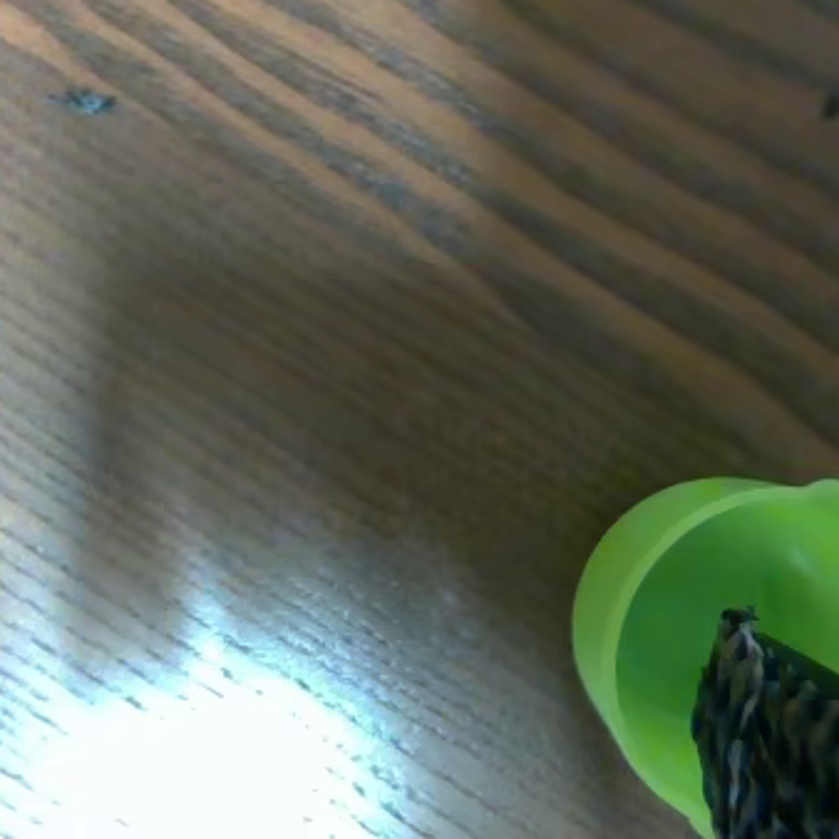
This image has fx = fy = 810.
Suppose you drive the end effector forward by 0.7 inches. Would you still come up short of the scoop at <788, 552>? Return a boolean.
True
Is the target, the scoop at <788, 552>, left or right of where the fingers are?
Right.
